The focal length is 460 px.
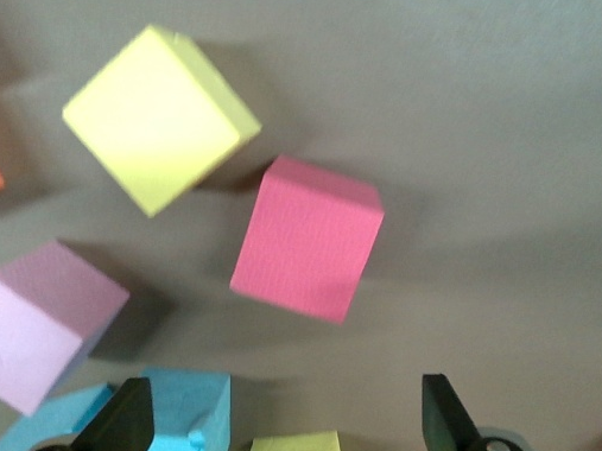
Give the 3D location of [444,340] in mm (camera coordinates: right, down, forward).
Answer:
(92, 73, 291)

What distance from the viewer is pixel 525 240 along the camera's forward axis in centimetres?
26.7

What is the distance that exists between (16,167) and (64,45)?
81 millimetres

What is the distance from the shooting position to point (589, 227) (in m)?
0.262

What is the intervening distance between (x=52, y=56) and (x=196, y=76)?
0.113 meters

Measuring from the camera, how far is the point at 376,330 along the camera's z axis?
11.53 inches

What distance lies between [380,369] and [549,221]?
5.50 inches

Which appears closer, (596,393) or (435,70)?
(435,70)

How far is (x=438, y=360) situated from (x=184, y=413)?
0.527 feet

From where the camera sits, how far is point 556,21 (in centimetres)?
23.2

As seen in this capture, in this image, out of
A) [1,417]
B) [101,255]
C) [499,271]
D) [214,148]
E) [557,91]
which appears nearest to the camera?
[214,148]

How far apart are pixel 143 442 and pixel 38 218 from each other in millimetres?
201

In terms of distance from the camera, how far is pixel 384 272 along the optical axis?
11.08 inches

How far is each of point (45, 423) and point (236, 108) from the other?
0.771 ft

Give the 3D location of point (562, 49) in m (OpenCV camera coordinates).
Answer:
(0.139, -0.094, 0.235)

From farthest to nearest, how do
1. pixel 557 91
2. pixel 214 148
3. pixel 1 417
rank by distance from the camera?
pixel 1 417 > pixel 557 91 > pixel 214 148

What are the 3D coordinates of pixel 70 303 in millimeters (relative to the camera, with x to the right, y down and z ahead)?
(-128, 43, 261)

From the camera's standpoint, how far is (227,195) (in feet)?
0.904

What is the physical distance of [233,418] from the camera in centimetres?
32.1

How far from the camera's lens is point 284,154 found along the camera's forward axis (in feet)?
0.872

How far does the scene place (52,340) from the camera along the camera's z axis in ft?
0.806

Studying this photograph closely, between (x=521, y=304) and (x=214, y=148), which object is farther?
(x=521, y=304)

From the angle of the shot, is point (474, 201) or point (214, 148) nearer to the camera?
point (214, 148)
